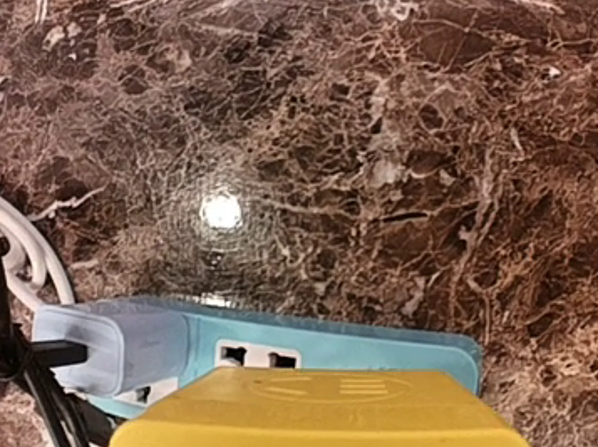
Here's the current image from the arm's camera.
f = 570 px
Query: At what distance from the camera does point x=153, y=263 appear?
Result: Estimated at 25.6 cm.
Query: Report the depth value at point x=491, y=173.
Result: Maybe 20.8 cm.
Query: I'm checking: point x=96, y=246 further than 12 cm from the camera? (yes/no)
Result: yes
